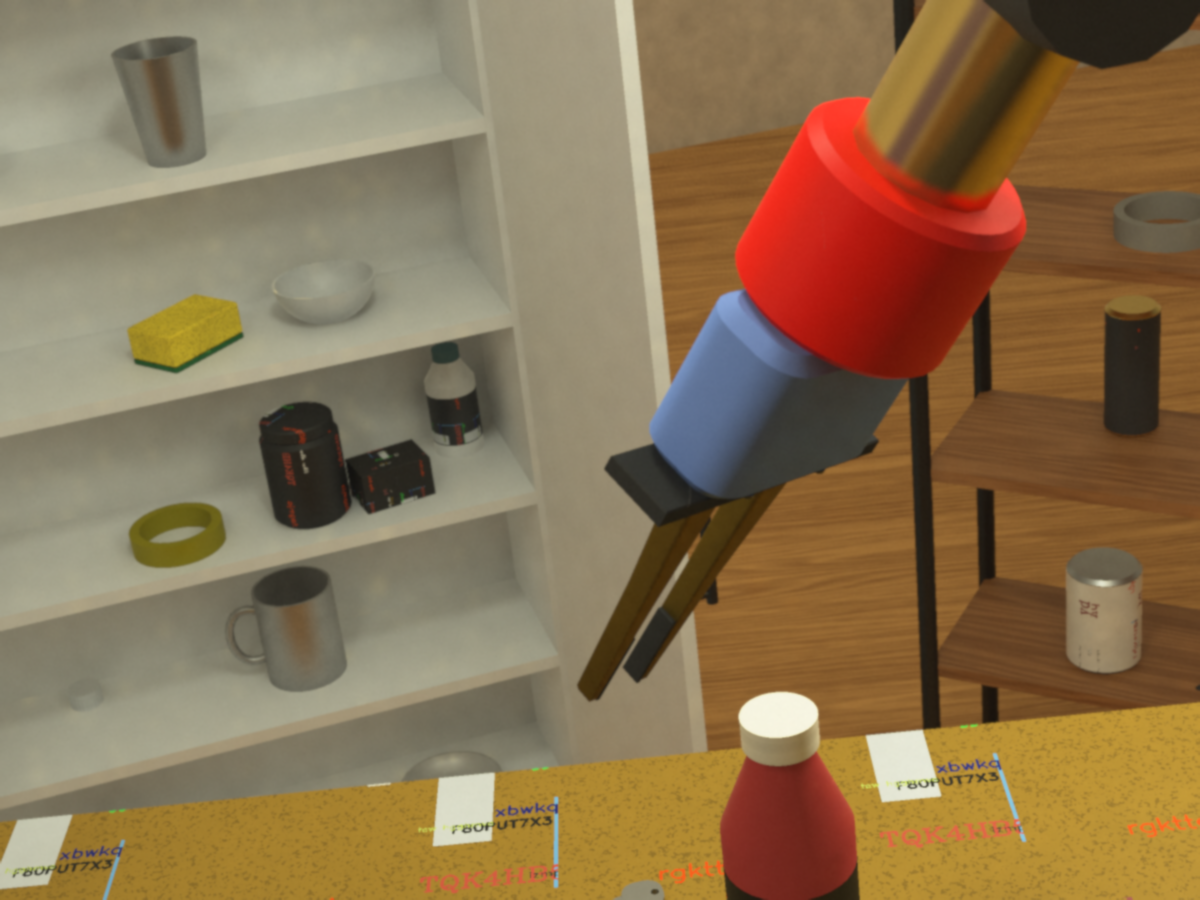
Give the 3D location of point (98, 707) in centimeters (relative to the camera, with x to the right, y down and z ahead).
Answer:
(-55.5, 28.5, 219.5)

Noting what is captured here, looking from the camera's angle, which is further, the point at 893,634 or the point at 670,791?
the point at 893,634

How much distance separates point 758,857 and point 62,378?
54.24 inches

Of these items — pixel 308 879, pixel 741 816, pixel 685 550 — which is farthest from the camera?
pixel 308 879

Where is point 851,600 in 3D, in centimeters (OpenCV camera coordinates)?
(33.5, 20.1, 264.5)

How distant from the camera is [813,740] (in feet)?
2.466

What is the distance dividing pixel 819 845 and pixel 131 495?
1534mm

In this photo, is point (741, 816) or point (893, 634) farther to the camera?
point (893, 634)

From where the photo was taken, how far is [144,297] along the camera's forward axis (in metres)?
2.082

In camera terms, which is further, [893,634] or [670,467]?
[893,634]

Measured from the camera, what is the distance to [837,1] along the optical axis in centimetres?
439.7

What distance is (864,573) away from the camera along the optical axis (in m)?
2.704

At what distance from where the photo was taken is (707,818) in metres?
0.980

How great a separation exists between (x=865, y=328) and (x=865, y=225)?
0.095 ft

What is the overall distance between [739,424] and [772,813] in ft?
0.881

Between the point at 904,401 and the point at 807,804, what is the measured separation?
8.044ft

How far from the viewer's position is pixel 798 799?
754 millimetres

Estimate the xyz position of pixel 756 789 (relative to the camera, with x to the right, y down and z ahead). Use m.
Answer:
(0.060, 0.130, 0.758)

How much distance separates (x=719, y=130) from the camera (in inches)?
174.79

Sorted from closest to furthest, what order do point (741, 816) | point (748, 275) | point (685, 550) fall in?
point (748, 275), point (685, 550), point (741, 816)

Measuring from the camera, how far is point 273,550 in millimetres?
2044

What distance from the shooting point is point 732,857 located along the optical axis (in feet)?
2.526

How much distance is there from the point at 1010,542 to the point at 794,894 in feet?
6.675
